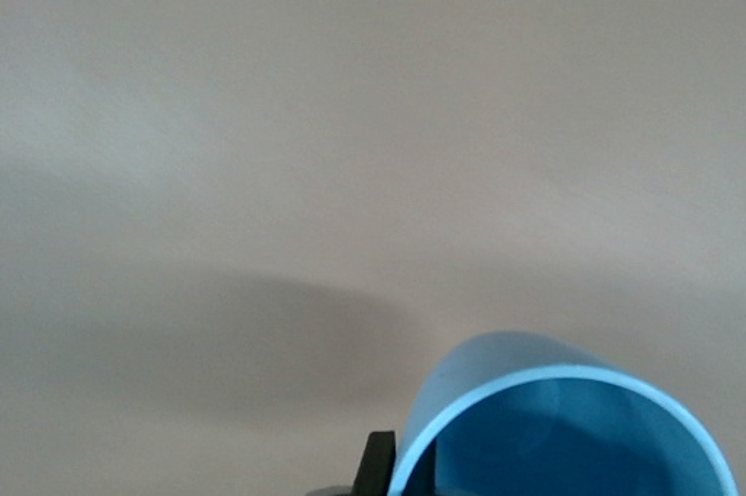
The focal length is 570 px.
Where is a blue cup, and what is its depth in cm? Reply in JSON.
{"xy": [536, 425], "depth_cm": 21.6}
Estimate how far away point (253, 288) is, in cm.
28.2
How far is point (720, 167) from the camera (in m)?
0.309
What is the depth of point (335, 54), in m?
0.277
